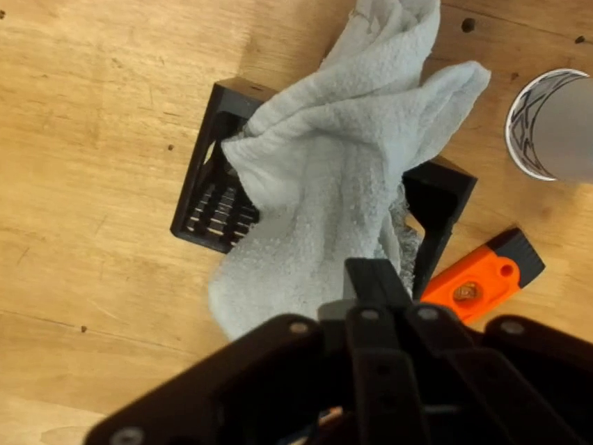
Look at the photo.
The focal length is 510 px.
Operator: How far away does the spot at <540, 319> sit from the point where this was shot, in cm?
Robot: Maybe 42.2 centimeters.
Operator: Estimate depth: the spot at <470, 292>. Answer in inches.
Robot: Its depth is about 15.8 inches.
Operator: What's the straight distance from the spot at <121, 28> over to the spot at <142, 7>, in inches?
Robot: roughly 0.8 inches
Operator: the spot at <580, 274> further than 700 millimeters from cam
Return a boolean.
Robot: False
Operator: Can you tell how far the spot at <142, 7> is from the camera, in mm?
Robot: About 345 millimeters from the camera.
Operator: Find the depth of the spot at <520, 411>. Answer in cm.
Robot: 8.8 centimeters.
